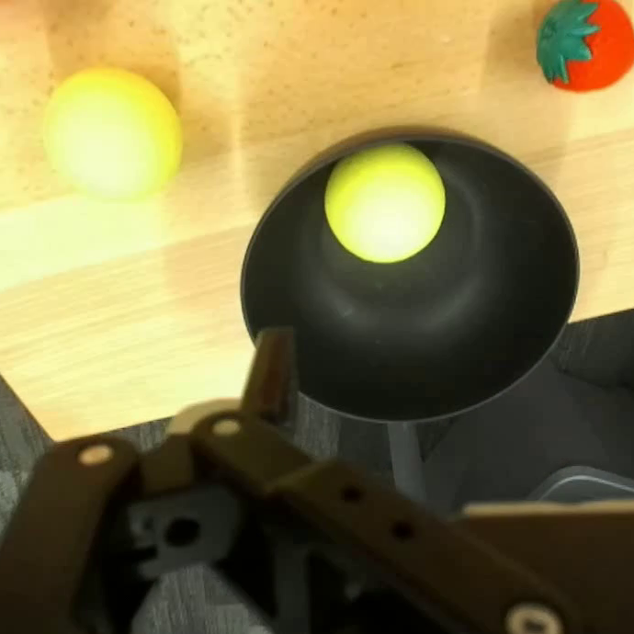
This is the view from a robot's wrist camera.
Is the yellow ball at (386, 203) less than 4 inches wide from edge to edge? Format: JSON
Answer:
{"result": true}
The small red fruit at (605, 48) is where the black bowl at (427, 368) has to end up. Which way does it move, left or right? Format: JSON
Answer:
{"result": "right"}
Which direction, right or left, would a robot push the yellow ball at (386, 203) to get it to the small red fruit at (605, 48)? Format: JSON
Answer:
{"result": "right"}
